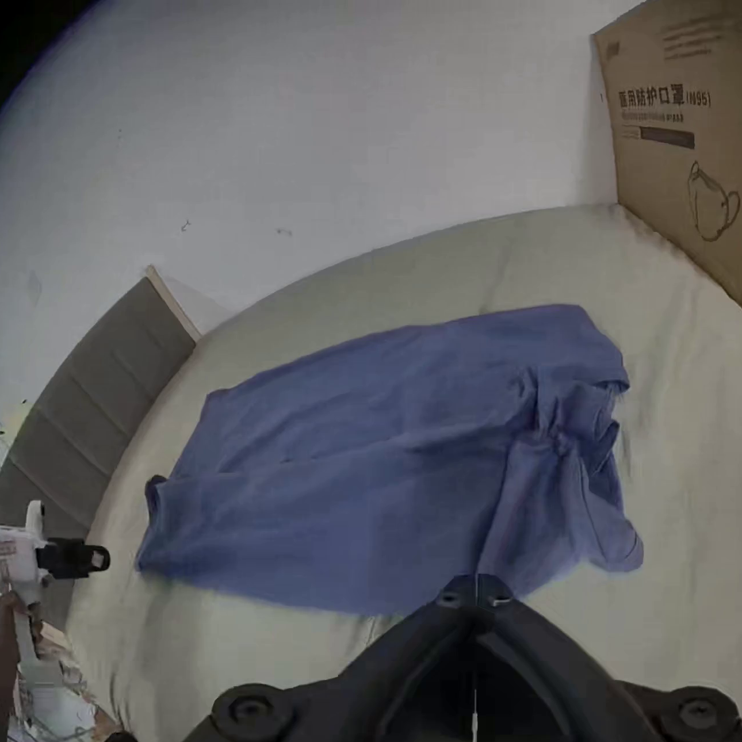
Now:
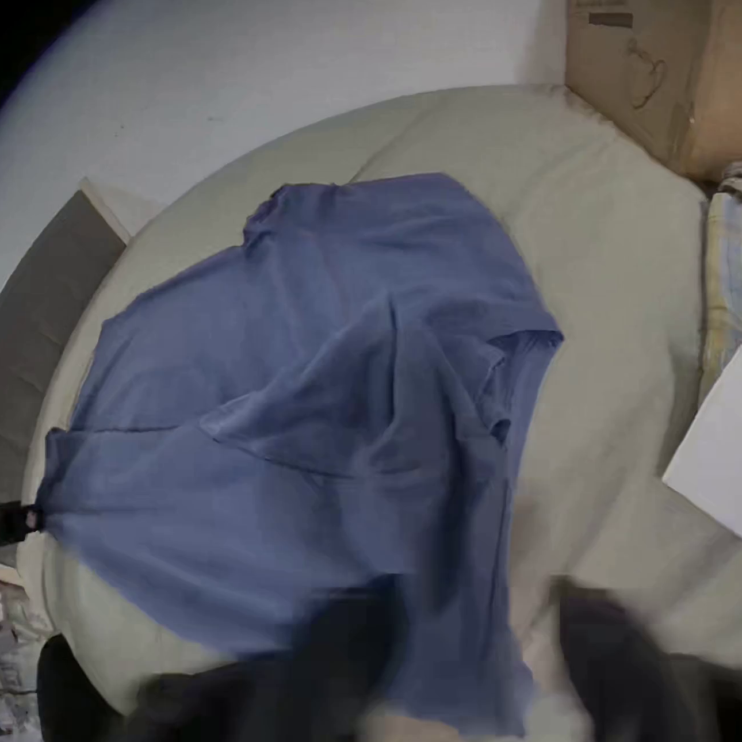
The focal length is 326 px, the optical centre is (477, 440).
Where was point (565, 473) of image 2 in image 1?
[721, 674]
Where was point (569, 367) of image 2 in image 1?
[722, 586]
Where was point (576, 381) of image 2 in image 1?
[728, 597]
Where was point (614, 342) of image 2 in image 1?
out of view
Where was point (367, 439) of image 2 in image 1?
hidden
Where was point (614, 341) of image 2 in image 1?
out of view
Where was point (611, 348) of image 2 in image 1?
out of view
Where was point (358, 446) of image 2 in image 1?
hidden
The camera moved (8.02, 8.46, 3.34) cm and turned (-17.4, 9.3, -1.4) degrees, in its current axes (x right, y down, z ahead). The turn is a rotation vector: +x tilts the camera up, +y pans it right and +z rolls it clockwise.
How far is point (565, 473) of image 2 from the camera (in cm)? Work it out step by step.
Same point in image 1: (721, 674)
Lens distortion: too large to triangulate
Depth ≈ 15.7 cm
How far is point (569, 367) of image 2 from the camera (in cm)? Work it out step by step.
Same point in image 1: (722, 586)
Lens distortion: too large to triangulate
Depth ≈ 17.6 cm
